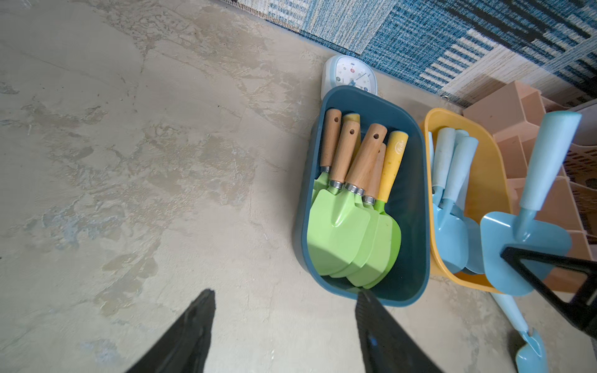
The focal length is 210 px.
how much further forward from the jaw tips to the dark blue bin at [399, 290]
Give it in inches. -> The along-axis distance from the fingertips to the dark blue bin at [399, 290] works out to 4.0 in.
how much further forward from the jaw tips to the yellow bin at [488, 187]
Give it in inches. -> The along-axis distance from the fingertips to the yellow bin at [488, 187] works out to 9.5 in.
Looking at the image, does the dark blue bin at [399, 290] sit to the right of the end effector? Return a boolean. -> True
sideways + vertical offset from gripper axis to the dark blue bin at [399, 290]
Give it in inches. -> To center the dark blue bin at [399, 290] on the tool axis, the gripper moves 5.0 in to the right and 5.0 in down.
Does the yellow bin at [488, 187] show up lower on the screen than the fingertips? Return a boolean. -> False.
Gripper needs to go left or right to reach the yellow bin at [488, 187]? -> The side of the gripper that the yellow bin at [488, 187] is on is the right.
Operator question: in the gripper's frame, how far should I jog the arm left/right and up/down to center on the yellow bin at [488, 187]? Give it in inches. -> The alignment correction needed for the yellow bin at [488, 187] in the gripper frame is 12.9 in to the right and 3.0 in down.
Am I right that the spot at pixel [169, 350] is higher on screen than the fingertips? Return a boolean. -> False.
